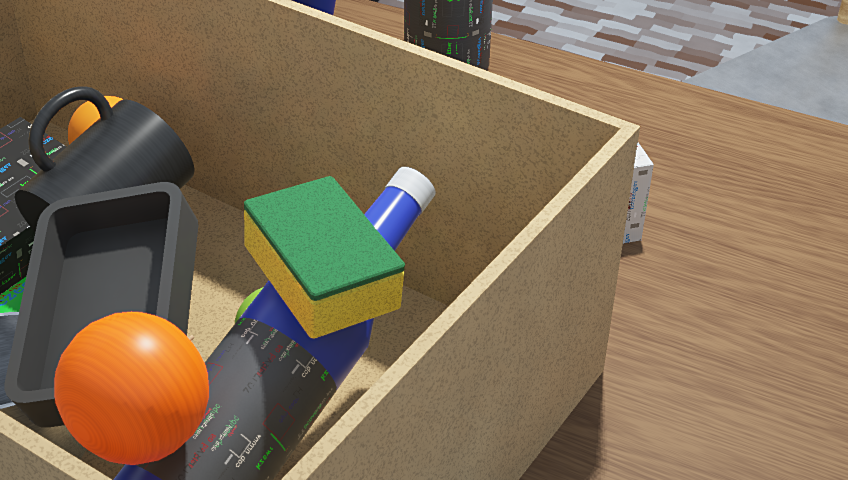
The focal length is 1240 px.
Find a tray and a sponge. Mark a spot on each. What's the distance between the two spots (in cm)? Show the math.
Tray: at (98, 279), depth ≈ 81.2 cm
Sponge: at (323, 256), depth ≈ 72.1 cm
Gap across the image ≈ 15.6 cm
Depth gap = 81.2 − 72.1 = 9.1 cm
Total distance = √(gap across the image² + depth gap²) = √(15.6² + 9.1²) = 18.1 cm
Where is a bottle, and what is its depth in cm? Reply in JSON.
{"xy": [278, 371], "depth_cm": 73.1}
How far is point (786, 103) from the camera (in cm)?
181.8
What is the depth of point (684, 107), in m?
1.19
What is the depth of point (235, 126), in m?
1.00
